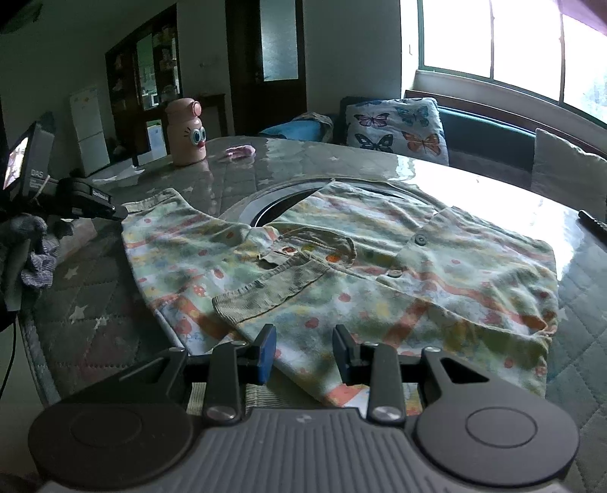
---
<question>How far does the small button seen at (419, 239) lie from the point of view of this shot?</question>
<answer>0.280 meters.</answer>
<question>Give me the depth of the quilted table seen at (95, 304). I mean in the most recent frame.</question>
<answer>0.218 meters.</answer>
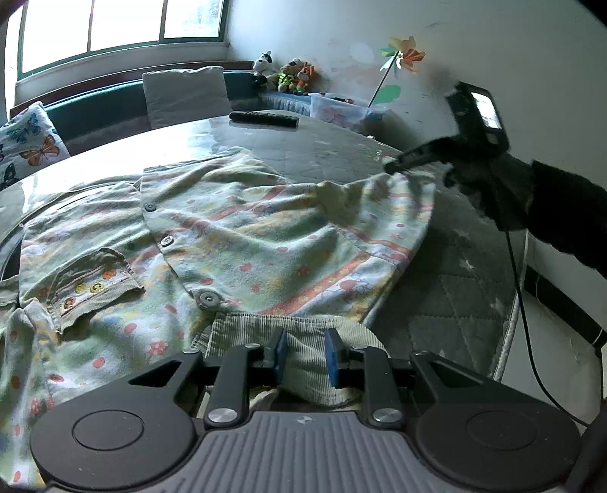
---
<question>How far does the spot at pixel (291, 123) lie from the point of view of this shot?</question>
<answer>0.583 meters.</answer>
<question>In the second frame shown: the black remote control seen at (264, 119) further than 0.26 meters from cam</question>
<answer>Yes.</answer>
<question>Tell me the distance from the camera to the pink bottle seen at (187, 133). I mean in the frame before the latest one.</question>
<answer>0.520 meters.</answer>
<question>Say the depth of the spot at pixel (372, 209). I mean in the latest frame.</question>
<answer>0.306 meters.</answer>
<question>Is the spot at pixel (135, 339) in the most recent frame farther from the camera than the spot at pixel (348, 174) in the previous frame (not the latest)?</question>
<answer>No.</answer>
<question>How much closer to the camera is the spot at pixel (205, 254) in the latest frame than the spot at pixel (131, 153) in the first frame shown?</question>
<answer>3.545 meters.</answer>
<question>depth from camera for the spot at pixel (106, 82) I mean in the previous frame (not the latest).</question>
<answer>3.057 meters.</answer>
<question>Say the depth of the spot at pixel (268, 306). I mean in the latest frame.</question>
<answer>0.186 meters.</answer>
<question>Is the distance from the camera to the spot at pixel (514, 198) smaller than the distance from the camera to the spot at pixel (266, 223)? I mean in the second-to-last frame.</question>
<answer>No.</answer>
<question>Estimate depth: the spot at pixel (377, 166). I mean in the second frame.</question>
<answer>0.450 meters.</answer>
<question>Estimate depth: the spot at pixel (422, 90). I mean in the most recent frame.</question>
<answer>1.281 meters.</answer>
